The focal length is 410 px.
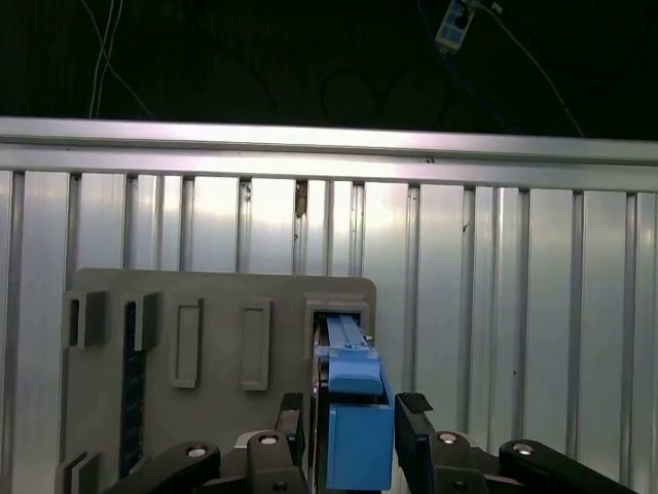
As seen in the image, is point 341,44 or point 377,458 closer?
point 377,458

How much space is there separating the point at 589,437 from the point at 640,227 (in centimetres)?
15.7

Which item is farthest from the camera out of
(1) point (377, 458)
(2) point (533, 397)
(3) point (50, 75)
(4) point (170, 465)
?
(3) point (50, 75)

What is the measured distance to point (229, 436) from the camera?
0.28 meters

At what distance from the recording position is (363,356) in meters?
0.14

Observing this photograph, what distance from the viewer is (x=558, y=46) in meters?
1.14

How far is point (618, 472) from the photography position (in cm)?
29.1

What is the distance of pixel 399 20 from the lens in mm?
1122

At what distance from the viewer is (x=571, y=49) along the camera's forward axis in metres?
1.14

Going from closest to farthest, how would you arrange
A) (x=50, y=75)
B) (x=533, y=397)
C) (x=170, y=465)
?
(x=170, y=465)
(x=533, y=397)
(x=50, y=75)

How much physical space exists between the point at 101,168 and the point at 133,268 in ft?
0.24

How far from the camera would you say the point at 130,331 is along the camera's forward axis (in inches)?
9.99

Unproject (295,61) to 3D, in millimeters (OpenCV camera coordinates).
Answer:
(-86, -525, 1121)

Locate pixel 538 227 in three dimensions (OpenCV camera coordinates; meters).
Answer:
(0.153, -0.017, 0.293)

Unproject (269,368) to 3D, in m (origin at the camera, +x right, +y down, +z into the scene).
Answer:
(-0.038, 0.079, 0.275)

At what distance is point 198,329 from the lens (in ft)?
0.89

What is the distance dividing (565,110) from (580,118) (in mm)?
48

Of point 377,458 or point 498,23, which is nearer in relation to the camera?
point 377,458

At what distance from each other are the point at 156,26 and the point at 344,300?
118.0 centimetres

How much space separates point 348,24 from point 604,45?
72.9cm

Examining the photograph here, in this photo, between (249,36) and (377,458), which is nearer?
(377,458)

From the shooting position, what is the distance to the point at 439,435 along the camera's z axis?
11.1 cm

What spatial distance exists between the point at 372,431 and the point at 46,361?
26.3cm
